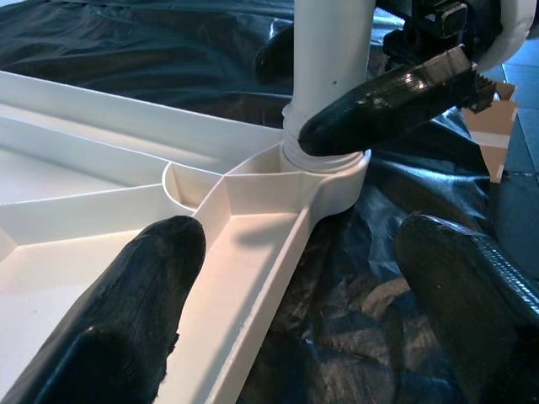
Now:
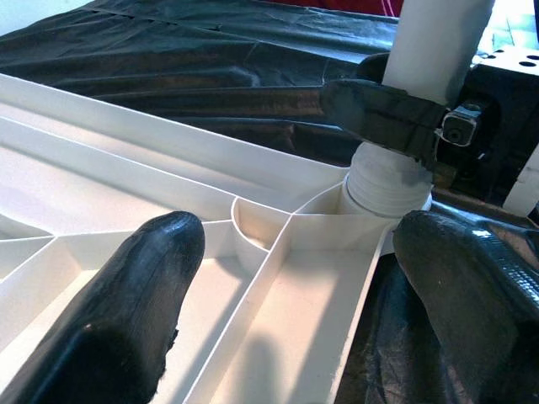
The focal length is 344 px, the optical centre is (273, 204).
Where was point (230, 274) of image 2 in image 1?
hidden
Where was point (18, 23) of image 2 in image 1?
out of view
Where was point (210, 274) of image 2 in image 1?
hidden
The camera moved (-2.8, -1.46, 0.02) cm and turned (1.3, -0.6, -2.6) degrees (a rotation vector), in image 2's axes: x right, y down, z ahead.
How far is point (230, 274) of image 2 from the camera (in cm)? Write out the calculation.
Match in image 1: hidden, so can't triangulate
Estimated depth ≈ 19.5 cm
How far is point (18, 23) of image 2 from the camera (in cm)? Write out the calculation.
Match in image 1: out of view, so can't triangulate
Estimated depth ≈ 50.1 cm
